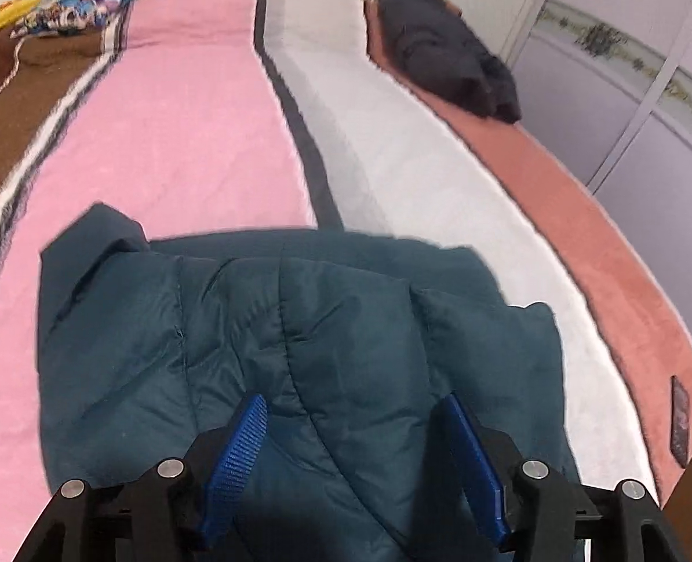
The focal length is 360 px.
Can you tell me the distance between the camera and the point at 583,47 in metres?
1.008

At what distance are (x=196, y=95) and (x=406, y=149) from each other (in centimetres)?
32.2

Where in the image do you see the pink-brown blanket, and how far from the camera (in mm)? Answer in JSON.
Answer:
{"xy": [587, 211], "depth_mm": 572}

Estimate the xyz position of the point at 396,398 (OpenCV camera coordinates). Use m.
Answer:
(0.018, 0.041, 0.119)

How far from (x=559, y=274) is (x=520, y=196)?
16.0 cm

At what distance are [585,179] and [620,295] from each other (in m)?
1.011

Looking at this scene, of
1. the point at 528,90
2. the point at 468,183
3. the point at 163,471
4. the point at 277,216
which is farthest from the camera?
the point at 528,90

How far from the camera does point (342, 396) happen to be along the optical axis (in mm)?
118

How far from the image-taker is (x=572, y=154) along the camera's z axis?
1.193 metres

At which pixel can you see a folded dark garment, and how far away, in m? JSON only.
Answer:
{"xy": [443, 48], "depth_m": 0.707}

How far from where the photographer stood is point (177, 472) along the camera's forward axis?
6.5 centimetres

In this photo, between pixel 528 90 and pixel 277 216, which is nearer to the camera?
pixel 277 216

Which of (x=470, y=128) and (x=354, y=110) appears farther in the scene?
(x=470, y=128)

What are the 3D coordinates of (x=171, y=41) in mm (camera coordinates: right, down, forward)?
(-415, -584, 642)

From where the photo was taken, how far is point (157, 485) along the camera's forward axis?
0.060 metres

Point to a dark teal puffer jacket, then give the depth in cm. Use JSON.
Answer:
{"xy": [263, 350], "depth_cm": 12.9}

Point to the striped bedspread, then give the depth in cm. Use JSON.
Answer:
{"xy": [182, 124], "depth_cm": 38.6}

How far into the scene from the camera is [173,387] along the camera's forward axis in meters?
0.121

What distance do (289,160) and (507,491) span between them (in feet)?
1.238

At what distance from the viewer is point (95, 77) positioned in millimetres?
465

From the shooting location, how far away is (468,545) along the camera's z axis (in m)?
0.092
